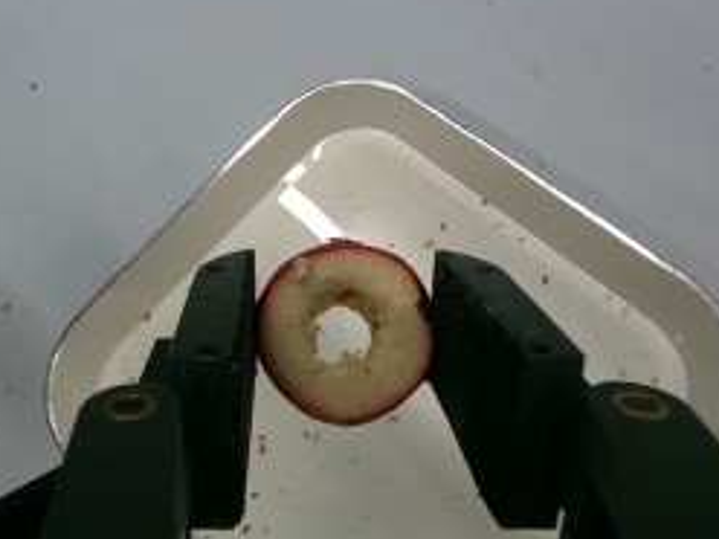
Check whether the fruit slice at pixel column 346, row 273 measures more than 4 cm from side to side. no
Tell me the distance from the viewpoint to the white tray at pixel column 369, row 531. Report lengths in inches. 7 in
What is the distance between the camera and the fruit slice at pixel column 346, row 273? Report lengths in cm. 8 cm
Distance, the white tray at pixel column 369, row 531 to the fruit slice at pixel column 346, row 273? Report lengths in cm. 11 cm
